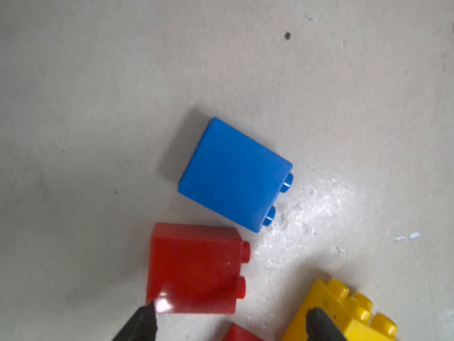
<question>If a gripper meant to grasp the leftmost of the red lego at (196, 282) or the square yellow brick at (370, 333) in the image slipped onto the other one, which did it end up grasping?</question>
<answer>the square yellow brick</answer>
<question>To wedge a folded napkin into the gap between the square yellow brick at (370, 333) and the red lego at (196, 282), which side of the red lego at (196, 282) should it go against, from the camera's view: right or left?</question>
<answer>right</answer>
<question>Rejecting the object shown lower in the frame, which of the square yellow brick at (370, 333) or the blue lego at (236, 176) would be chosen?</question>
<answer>the blue lego</answer>
